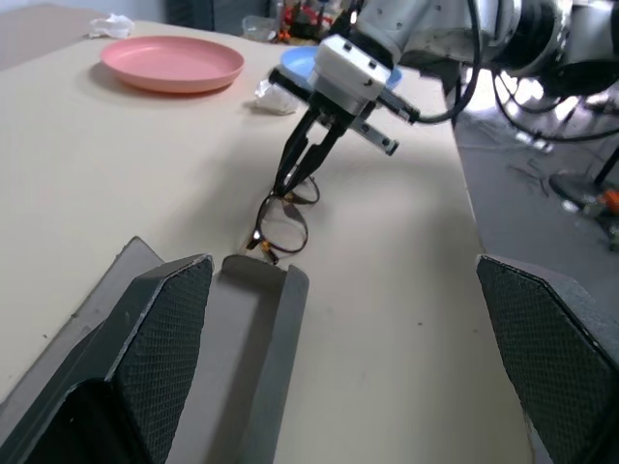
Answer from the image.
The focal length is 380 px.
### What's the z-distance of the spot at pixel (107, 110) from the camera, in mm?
435

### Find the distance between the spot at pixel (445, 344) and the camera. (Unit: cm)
24.4

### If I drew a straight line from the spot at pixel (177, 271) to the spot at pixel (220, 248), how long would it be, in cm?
20.4

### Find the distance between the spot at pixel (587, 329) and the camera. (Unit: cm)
6.4

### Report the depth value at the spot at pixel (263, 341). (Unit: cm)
22.7

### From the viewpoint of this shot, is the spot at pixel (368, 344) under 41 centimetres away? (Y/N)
Y.

